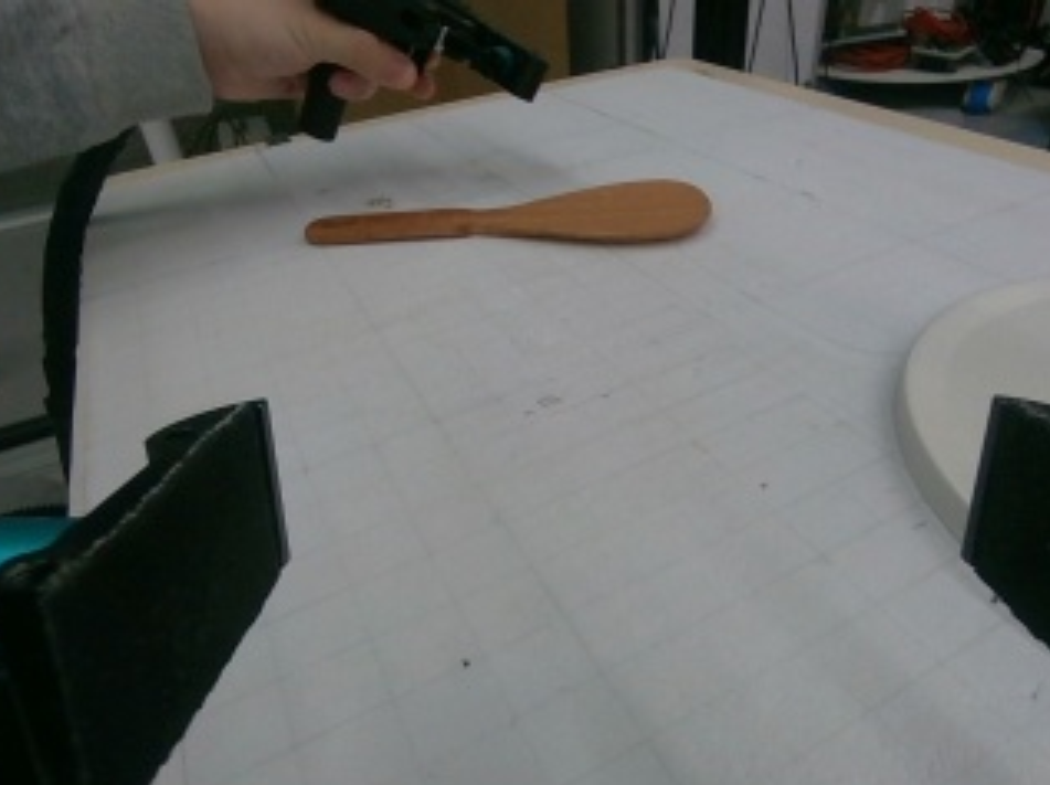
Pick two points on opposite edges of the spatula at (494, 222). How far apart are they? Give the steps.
Physical span ≈ 22.0 cm
Edges: (306, 237), (709, 206)
Span in pixels = √((709 − 306)² + (237 − 206)²) = 404 px
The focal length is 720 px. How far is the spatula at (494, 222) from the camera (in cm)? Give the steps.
Depth = focal length × physical span ÷ span in pixels = 720 × 22.0 ÷ 404 = 39.2 cm
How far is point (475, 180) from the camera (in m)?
0.464
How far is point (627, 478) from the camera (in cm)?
23.0
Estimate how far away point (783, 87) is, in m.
0.593
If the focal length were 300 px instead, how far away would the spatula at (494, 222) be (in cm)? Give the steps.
Depth = focal length × physical span ÷ span in pixels = 300 × 22.0 ÷ 404 = 16.3 cm
